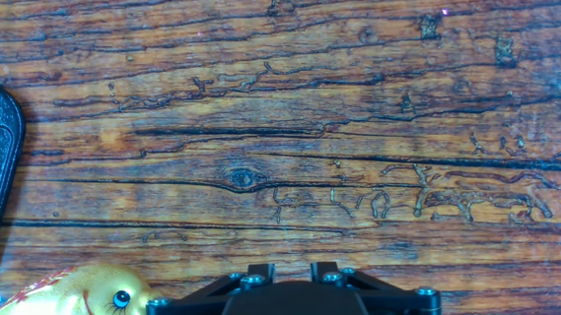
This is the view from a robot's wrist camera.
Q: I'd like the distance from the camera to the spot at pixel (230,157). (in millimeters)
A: 457 mm
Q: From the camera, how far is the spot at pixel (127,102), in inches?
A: 18.2 in
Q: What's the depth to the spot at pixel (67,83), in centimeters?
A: 46.5 cm
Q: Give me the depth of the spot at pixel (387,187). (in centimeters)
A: 44.8 cm
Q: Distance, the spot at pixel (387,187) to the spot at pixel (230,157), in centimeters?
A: 16.4 cm
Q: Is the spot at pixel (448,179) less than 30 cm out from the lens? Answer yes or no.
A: no
